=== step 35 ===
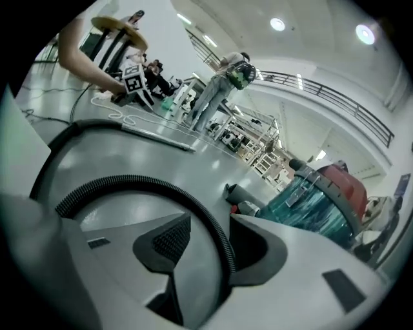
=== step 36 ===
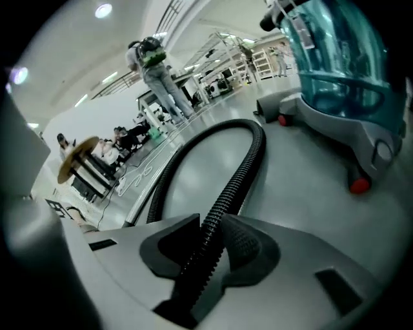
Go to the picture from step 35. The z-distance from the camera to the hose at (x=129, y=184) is twenty-one centimetres.
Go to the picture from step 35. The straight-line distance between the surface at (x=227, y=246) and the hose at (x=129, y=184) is thirty-one centimetres.
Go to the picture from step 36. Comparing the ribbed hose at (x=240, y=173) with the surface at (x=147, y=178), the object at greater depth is the surface at (x=147, y=178).
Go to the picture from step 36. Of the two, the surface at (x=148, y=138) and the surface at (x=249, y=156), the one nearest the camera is the surface at (x=249, y=156).
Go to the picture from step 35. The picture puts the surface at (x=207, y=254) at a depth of twenty-one centimetres.
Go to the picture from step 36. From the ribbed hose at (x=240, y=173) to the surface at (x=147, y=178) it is fifty-six centimetres.
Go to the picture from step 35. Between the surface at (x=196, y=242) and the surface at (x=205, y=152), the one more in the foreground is the surface at (x=196, y=242).
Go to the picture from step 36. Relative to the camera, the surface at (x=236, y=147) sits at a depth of thirty-five centimetres.
